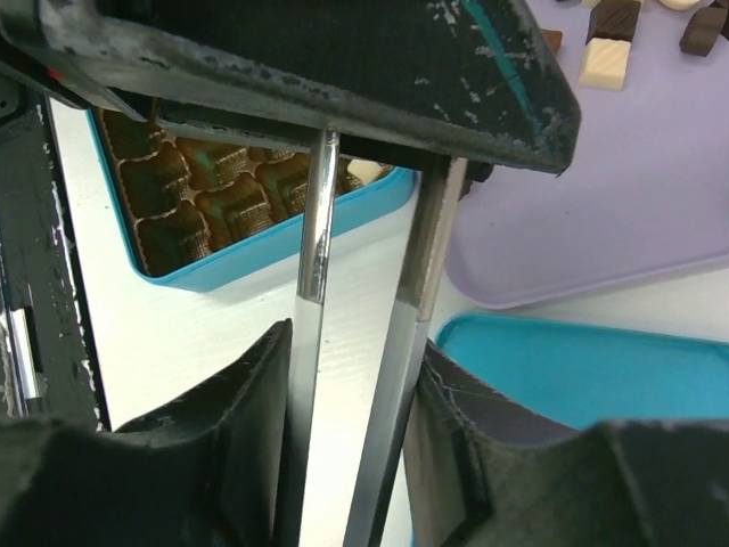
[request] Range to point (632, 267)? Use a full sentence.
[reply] The z-distance from the camera to point (632, 267) is 302mm.
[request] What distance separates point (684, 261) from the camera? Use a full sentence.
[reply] Point (684, 261) is at a depth of 298mm.
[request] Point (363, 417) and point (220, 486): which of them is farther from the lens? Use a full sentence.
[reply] Of point (363, 417) and point (220, 486), the one with the larger depth is point (363, 417).
